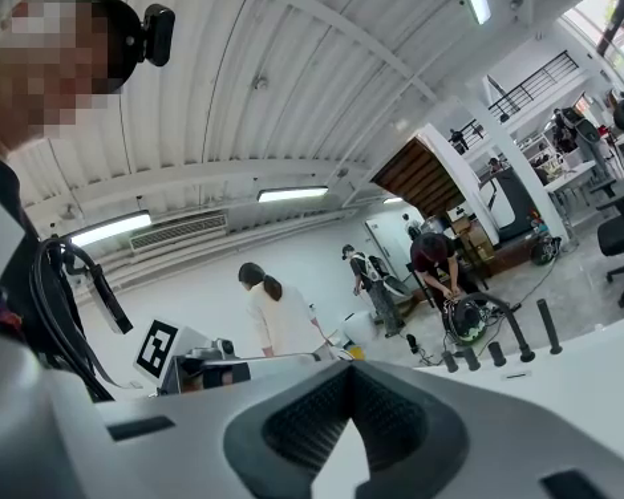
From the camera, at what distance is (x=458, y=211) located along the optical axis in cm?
279.7

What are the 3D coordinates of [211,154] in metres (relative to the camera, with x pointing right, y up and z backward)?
(-0.970, 0.891, -1.790)

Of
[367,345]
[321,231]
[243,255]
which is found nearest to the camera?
[367,345]

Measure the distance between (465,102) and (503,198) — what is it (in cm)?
140.0

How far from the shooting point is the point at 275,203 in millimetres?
3144

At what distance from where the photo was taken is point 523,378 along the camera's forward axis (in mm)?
308

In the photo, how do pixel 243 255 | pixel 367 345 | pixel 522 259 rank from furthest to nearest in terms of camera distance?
pixel 243 255
pixel 367 345
pixel 522 259

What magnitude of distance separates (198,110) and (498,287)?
11.104 feet

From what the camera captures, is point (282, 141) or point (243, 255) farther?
point (243, 255)

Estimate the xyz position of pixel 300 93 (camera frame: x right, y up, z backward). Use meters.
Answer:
(-0.153, 1.405, -1.599)

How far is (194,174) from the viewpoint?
5.677ft

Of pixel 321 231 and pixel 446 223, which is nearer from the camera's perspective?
pixel 446 223

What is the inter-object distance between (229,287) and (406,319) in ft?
8.87

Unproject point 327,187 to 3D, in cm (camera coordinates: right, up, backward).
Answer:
(20.3, 88.8, -283.8)

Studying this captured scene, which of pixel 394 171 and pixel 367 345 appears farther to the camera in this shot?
pixel 394 171

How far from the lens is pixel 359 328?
2862mm

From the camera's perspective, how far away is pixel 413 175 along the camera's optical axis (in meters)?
3.32

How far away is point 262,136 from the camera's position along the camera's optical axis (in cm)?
188.5

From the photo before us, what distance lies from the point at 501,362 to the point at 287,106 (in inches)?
89.61

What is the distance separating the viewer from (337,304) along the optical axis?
3.46 meters

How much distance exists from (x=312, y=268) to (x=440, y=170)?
295.5 cm

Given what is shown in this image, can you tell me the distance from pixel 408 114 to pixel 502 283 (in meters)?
2.62

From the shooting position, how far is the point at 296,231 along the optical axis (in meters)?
3.79
